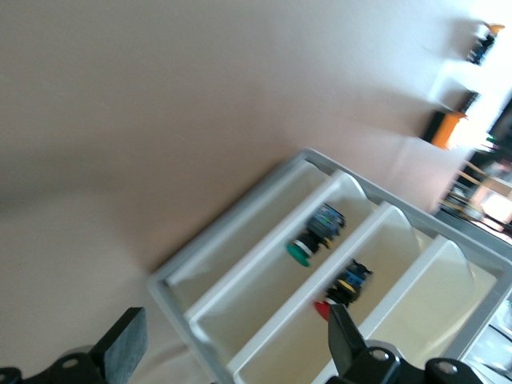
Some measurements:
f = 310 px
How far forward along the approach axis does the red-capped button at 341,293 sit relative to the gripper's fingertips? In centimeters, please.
around 21.5 cm
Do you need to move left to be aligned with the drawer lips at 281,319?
no
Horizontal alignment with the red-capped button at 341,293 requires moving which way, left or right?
right
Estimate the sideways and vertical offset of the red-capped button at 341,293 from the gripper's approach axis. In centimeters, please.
11.3 cm to the right and 7.8 cm down
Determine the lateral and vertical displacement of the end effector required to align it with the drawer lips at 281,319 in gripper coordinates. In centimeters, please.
3.3 cm to the right and 7.3 cm down
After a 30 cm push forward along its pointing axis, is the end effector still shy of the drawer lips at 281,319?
no
